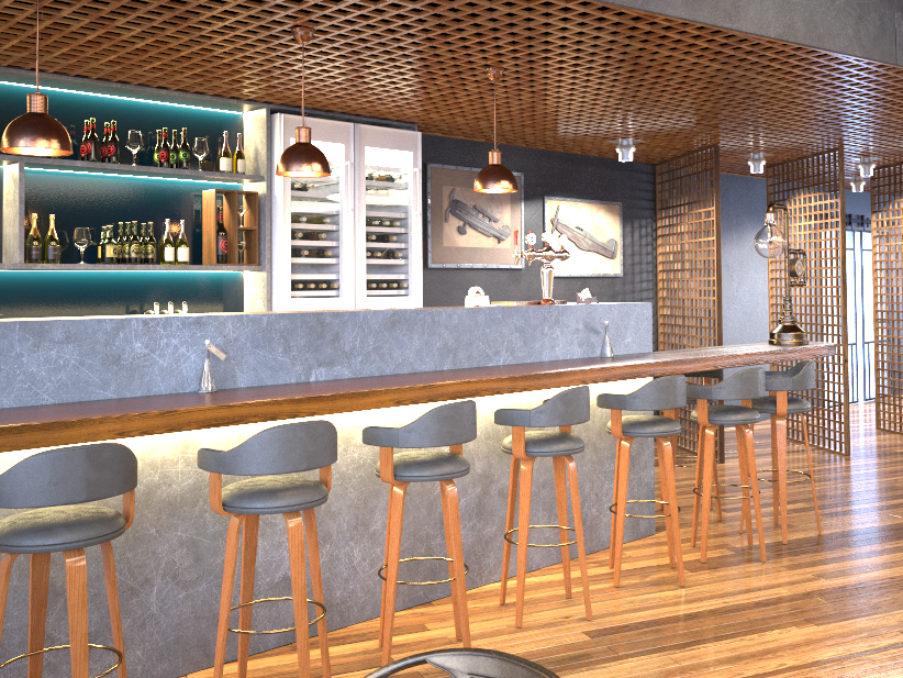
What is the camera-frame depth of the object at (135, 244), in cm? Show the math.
Edges: (136, 221), (135, 263)
Real size across the view ~ 25.1 cm
Size in the image = sqrt((136 - 135)**2 + (263 - 221)**2) = 42 px
Focal length ~ 970 px
Distance from the camera = focal length * real size / size in the image = 970 * 25.1 / 42 = 579.7 cm
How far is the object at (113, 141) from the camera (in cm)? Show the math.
Edges: (114, 119), (113, 163)
Real size across the view ~ 25.2 cm
Size in the image = sqrt((114 - 113)**2 + (163 - 119)**2) = 44 px
Distance from the camera = focal length * real size / size in the image = 970 * 25.2 / 44 = 555.5 cm
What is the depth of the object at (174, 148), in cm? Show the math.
Edges: (174, 129), (174, 168)
Real size across the view ~ 24.3 cm
Size in the image = 168 - 129 = 39 px
Distance from the camera = focal length * real size / size in the image = 970 * 24.3 / 39 = 604.4 cm
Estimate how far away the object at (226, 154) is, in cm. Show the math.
Edges: (225, 130), (225, 172)
Real size across the view ~ 26.7 cm
Size in the image = 172 - 130 = 42 px
Distance from the camera = focal length * real size / size in the image = 970 * 26.7 / 42 = 616.6 cm
